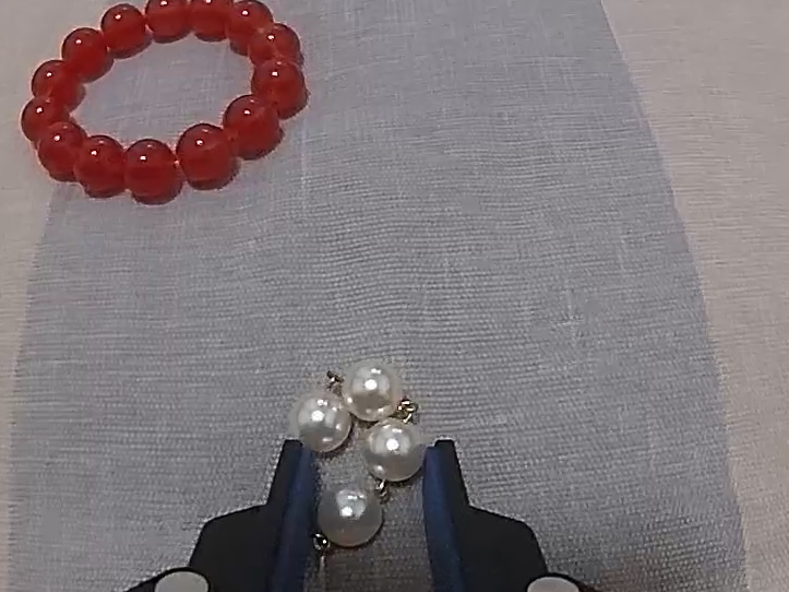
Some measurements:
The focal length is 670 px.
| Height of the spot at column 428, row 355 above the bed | 0.0 centimetres. |
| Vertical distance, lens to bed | 12.1 centimetres. |
